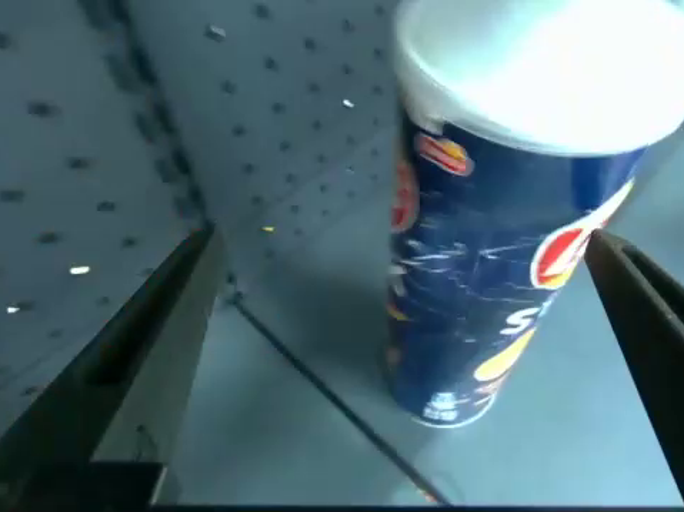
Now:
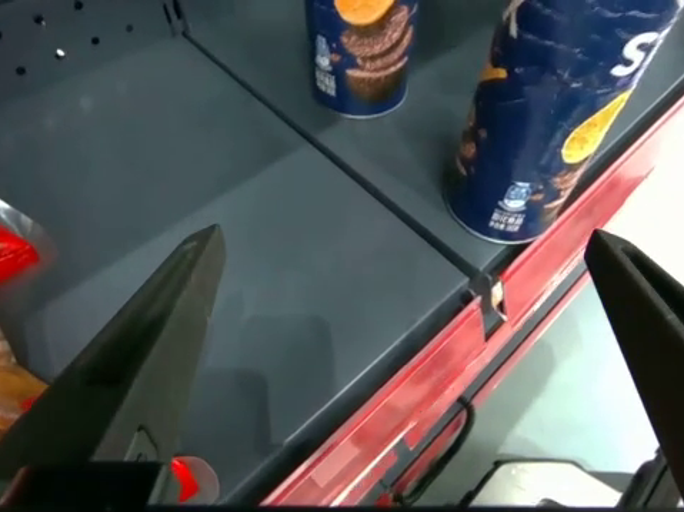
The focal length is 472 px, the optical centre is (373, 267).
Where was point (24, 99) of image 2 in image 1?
hidden
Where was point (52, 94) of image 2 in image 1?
hidden
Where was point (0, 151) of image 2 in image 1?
out of view
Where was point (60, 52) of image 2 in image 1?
hidden
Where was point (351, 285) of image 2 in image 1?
out of view
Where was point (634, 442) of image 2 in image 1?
out of view
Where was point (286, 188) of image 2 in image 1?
out of view
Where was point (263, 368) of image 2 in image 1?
out of view
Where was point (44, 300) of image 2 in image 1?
out of view
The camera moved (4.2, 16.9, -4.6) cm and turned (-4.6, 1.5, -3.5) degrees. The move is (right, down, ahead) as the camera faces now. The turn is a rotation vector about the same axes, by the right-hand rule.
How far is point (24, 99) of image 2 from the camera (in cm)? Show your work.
In image 1: hidden, so can't triangulate
Depth ≈ 29.4 cm
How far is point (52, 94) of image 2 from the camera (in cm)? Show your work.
In image 1: hidden, so can't triangulate
Depth ≈ 29.7 cm
